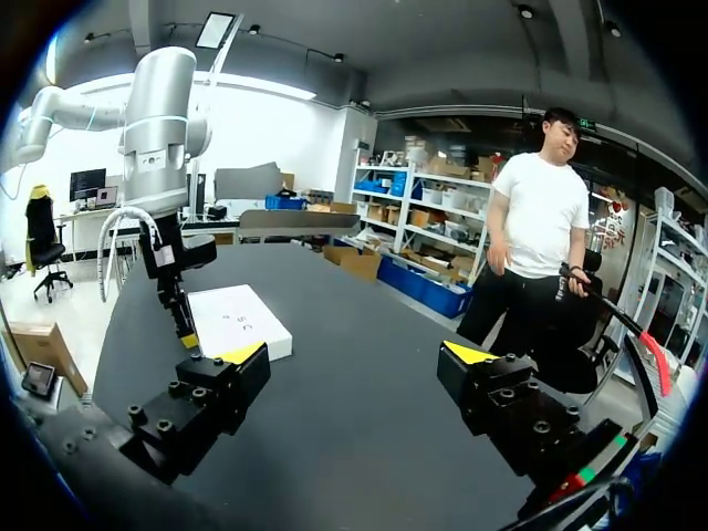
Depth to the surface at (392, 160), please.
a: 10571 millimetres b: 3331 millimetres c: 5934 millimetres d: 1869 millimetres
b: 3331 millimetres

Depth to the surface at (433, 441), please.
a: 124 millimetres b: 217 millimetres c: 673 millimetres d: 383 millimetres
b: 217 millimetres

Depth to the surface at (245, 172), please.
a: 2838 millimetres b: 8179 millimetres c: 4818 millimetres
a: 2838 millimetres

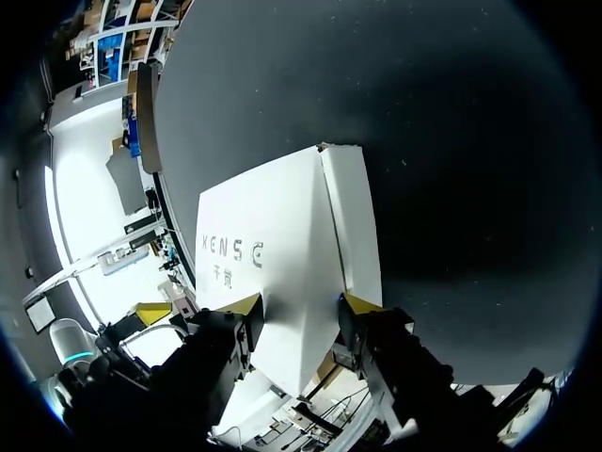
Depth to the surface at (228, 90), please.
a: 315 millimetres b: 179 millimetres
b: 179 millimetres

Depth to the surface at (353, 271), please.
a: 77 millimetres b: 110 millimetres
b: 110 millimetres

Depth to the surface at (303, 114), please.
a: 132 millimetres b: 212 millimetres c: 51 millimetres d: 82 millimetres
a: 132 millimetres

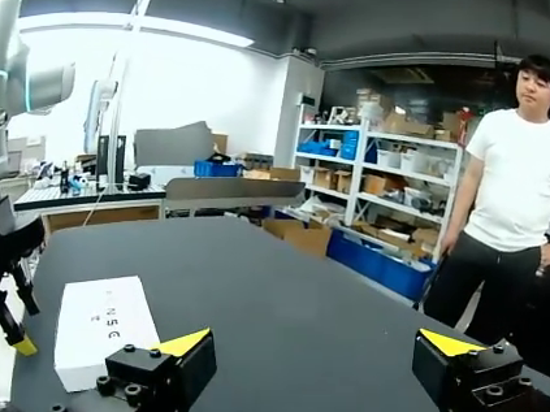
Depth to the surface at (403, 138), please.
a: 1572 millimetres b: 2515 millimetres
b: 2515 millimetres

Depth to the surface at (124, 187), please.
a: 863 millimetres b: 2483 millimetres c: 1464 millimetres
c: 1464 millimetres

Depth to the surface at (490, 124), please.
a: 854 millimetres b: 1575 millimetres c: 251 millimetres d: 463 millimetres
a: 854 millimetres

